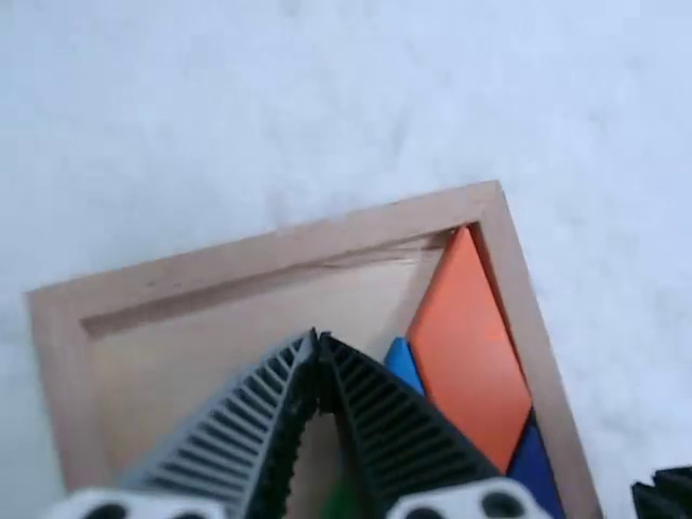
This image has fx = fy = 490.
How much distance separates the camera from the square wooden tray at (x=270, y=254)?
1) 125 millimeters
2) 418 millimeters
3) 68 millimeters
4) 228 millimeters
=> 1) 125 millimeters
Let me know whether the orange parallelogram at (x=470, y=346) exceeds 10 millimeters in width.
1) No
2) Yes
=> 2) Yes
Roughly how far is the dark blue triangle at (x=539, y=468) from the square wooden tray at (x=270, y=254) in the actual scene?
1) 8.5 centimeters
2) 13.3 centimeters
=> 1) 8.5 centimeters
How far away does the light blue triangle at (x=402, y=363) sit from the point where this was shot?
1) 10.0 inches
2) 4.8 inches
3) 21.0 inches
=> 2) 4.8 inches
